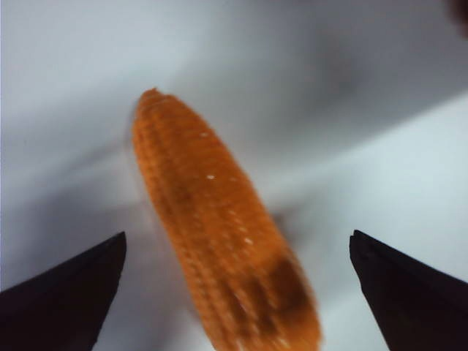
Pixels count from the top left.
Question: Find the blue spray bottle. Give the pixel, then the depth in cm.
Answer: I'd need a view that shows the blue spray bottle, and this one doesn't.

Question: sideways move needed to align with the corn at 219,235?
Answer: left 0.7 centimetres

